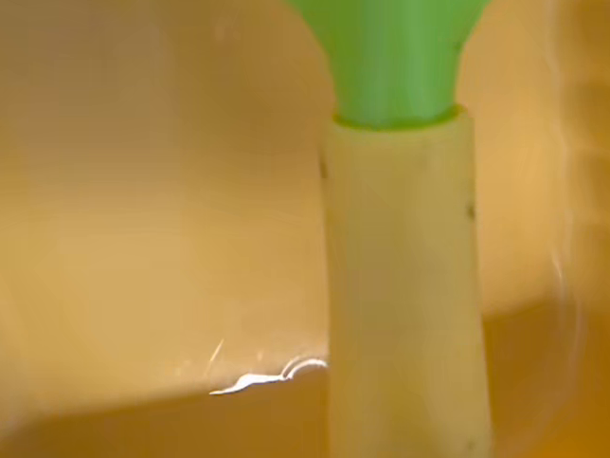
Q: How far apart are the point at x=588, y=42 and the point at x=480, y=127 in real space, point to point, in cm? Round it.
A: Close to 3 centimeters.
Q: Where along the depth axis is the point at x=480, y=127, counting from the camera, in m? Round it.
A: It's about 0.14 meters away.
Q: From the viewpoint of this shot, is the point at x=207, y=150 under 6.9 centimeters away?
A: Nope
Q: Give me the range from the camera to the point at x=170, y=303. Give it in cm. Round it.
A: Close to 15 centimeters.
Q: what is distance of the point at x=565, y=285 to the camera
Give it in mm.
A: 150 millimeters or so.
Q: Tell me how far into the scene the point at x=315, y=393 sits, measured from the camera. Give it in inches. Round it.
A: Looks like 6 inches.
